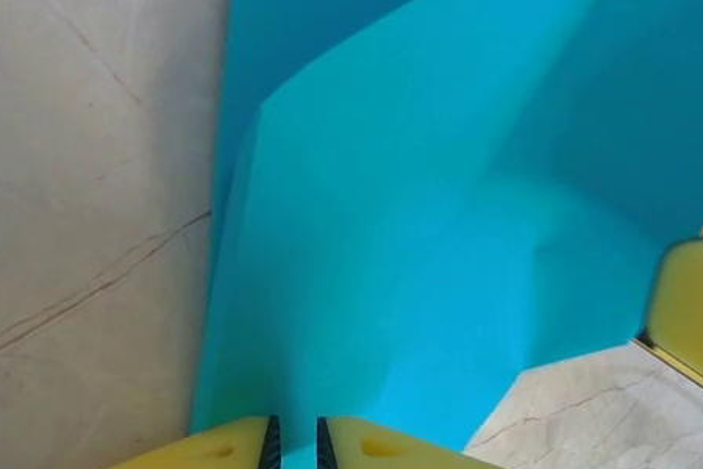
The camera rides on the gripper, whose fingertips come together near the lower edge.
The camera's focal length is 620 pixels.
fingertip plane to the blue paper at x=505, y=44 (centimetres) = 3.3
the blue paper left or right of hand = right
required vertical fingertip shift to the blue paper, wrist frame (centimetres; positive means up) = +5.4
